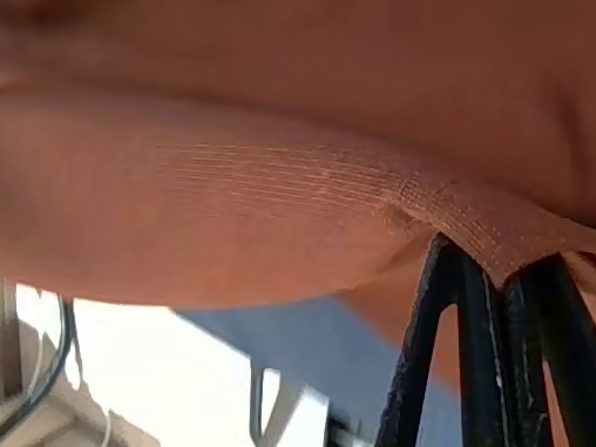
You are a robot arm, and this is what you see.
What's the camera depth reading for the surface at (529, 74)? Give it in meters. Roughly is fine.
Answer: The depth is 0.22 m.
What's the camera depth reading for the surface at (271, 427)? Give it in meters. Roughly is fine.
Answer: The depth is 0.93 m.
What's the camera depth reading for the surface at (544, 47)? Give it in meters. Roughly is fine.
Answer: The depth is 0.21 m.
What's the camera depth reading for the surface at (587, 175)? Give it in meters. Roughly is fine.
Answer: The depth is 0.22 m.
What's the camera depth reading for the surface at (564, 158)? Give it in meters. Roughly is fine.
Answer: The depth is 0.21 m.
Report the point-to-point distance between the surface at (564, 158) and the surface at (544, 47). Give it in meters. Roughly is fine.
Answer: 0.03 m
